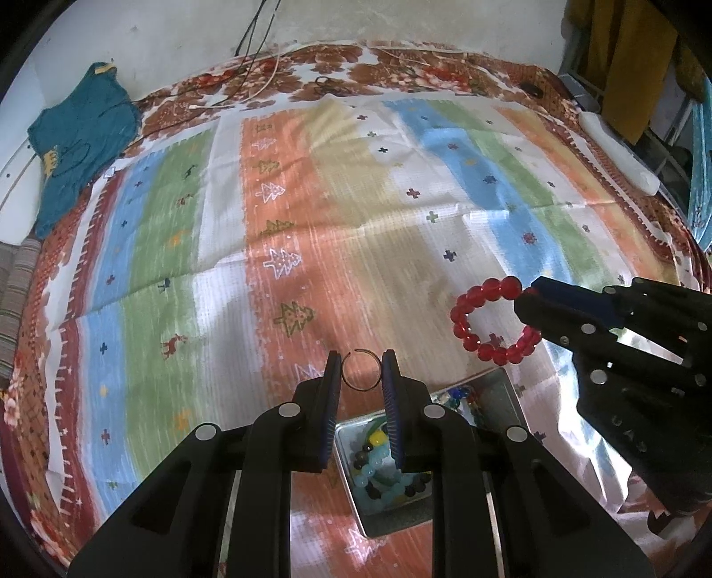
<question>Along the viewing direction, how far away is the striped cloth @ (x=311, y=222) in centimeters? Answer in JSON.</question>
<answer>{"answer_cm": 32.9}</answer>
